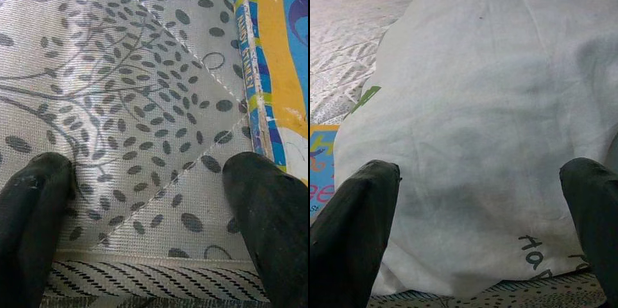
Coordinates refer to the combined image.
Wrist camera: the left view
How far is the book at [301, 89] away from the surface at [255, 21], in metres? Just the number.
0.037
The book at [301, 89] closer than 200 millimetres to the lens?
Yep
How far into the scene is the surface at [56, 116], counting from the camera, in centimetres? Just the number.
10.4
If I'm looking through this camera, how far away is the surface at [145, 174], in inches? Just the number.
4.0
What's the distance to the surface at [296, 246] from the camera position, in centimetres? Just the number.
6.3
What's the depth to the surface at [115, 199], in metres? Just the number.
0.095
